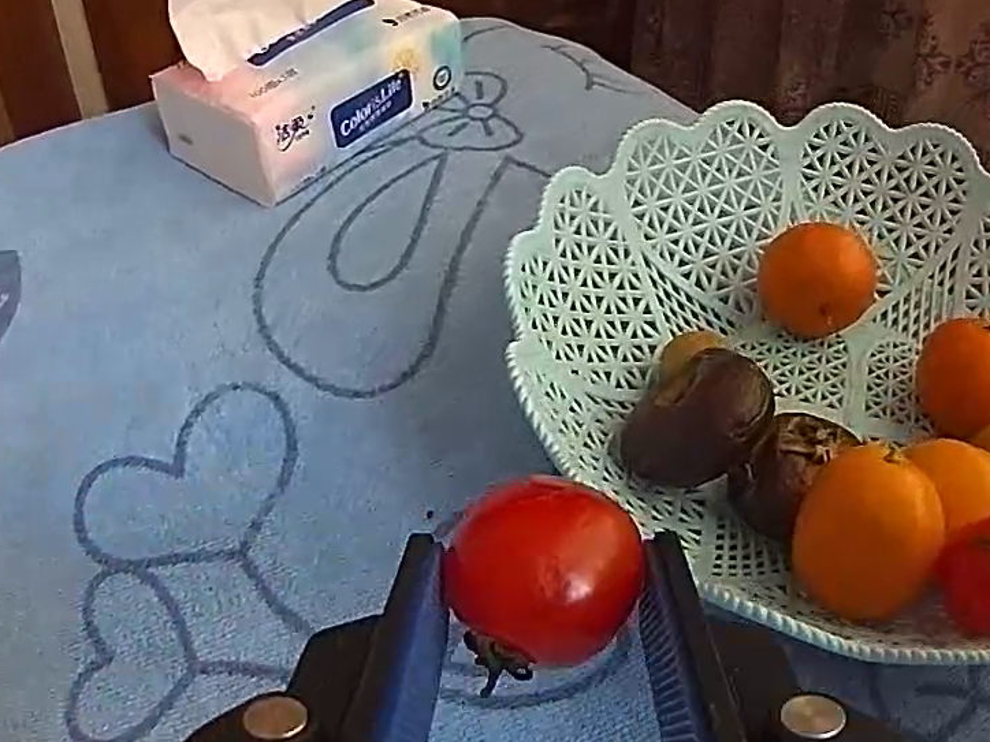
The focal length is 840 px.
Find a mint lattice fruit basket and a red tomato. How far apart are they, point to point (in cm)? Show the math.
Mint lattice fruit basket: pixel (637, 252), depth ≈ 27.8 cm
Red tomato: pixel (547, 560), depth ≈ 11.1 cm
Offset across the image ≈ 6.7 cm
Depth offset = 27.8 − 11.1 = 16.7 cm
Straight-line distance = √(offset across the image² + depth offset²) = √(6.7² + 16.7²) = 18.0 cm
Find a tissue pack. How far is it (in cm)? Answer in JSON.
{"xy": [281, 110], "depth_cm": 32.9}
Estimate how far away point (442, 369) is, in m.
0.273
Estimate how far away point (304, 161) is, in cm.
35.0
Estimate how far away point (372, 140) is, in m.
0.378
